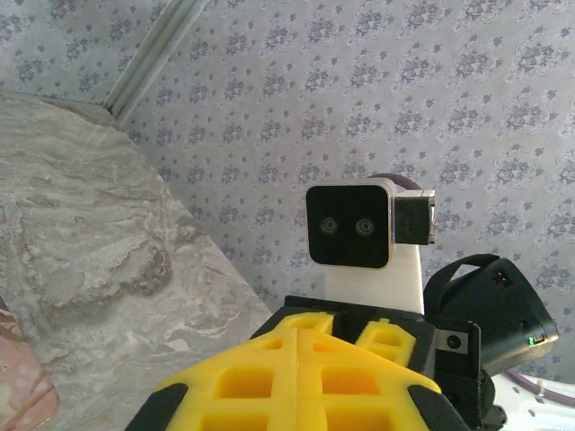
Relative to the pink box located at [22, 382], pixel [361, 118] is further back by 37.1 centimeters.
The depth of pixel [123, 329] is 45.0 centimeters.
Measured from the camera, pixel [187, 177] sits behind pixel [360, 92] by 15.7 centimeters.
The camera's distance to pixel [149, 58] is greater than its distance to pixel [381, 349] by 62.6 centimeters.
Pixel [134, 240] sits 56.6 centimeters from the camera.
